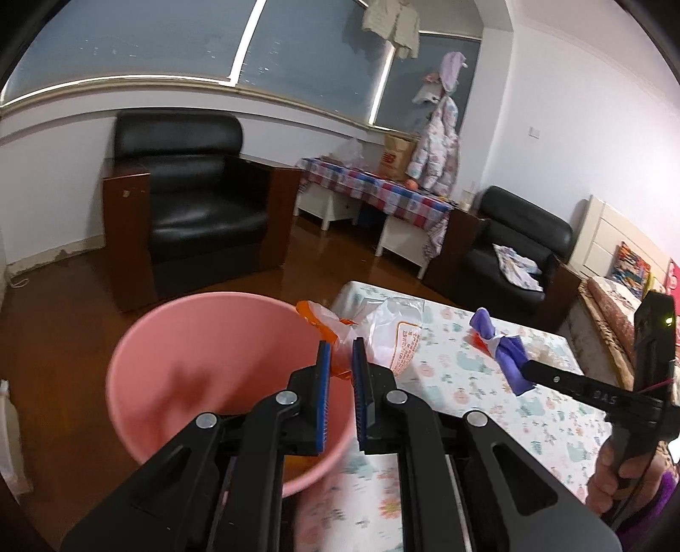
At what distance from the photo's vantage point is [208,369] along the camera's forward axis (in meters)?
0.29

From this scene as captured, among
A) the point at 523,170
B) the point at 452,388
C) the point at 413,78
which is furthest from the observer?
the point at 413,78

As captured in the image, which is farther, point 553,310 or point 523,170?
point 523,170

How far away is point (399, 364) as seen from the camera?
133mm

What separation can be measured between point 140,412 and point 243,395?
0.621ft

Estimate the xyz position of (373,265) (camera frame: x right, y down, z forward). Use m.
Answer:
(0.211, -0.098, 1.728)

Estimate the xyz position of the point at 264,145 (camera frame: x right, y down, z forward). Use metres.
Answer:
(-0.552, -0.970, 1.649)

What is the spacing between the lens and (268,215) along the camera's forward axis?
1.13 meters

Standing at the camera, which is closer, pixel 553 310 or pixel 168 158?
pixel 168 158

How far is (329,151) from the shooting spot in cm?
216.2

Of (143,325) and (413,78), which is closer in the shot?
(143,325)

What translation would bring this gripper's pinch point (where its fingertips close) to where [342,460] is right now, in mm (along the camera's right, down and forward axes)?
(1, 110, 45)

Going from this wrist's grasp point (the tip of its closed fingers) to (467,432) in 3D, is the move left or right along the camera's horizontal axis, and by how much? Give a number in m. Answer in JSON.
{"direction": "right", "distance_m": 0.037}

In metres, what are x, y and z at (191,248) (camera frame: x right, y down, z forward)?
(-0.570, -0.121, 0.874)

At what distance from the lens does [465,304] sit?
145.3 centimetres

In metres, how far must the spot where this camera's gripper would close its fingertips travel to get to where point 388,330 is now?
0.03

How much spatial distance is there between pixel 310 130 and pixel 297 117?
0.20 m

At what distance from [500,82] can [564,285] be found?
5.367 feet

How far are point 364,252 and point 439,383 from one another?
5.367ft

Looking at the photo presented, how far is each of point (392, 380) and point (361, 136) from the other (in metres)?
2.69

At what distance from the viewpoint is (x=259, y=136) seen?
5.172ft

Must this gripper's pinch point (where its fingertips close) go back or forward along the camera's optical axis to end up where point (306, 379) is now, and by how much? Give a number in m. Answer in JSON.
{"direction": "back", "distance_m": 0.038}

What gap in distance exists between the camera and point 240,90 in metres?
1.22

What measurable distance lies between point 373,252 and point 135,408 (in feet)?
6.00

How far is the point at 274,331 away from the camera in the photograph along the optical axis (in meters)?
0.29

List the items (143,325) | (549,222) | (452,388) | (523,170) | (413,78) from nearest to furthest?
(143,325)
(452,388)
(549,222)
(523,170)
(413,78)

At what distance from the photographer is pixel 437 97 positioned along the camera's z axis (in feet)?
5.14
